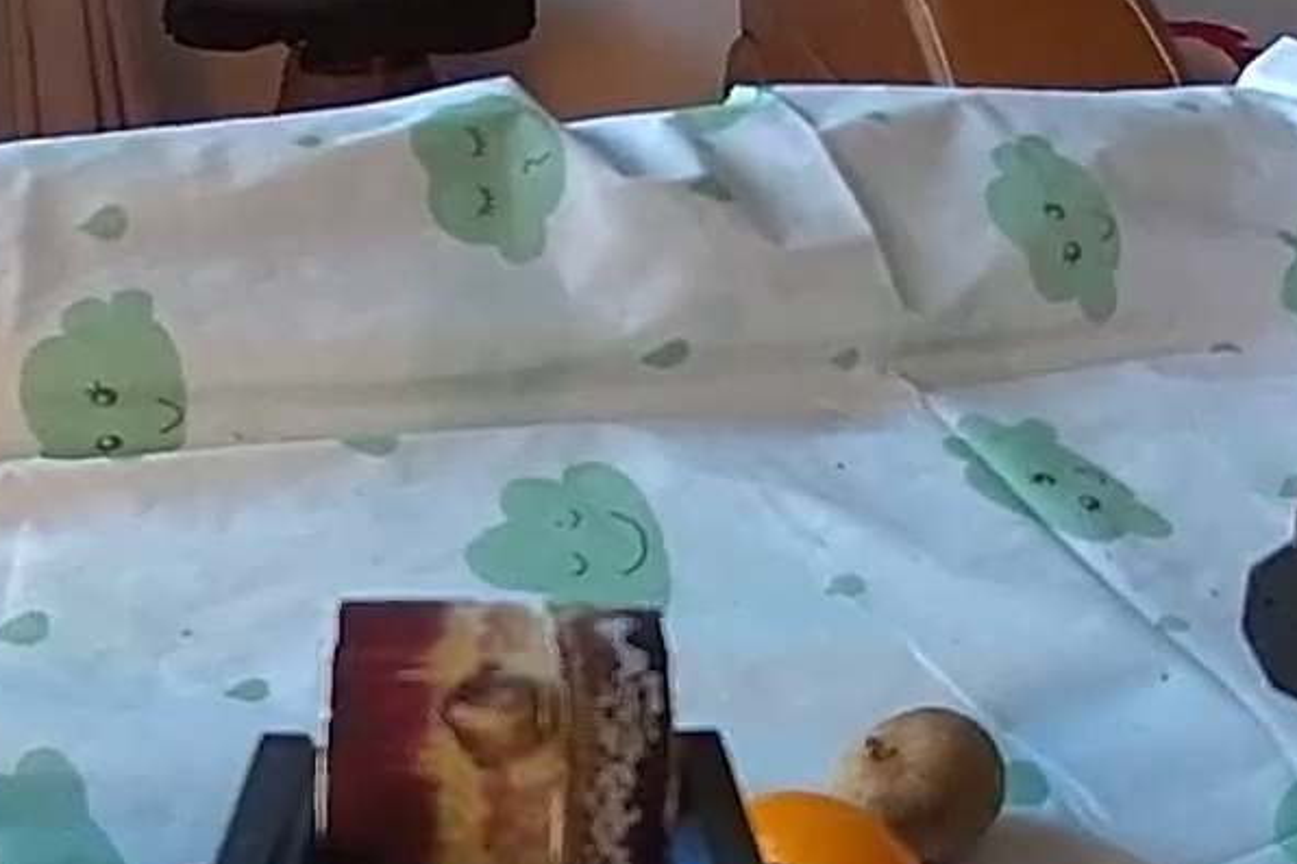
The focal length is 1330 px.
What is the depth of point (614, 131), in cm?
40.2
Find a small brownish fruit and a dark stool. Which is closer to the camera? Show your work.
Small brownish fruit: pixel (930, 769), depth ≈ 20.4 cm
Dark stool: pixel (362, 11), depth ≈ 191.6 cm
Depths: 20.4 < 191.6
Closer to the camera: small brownish fruit
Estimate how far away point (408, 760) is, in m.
0.103
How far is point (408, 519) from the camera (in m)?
0.309
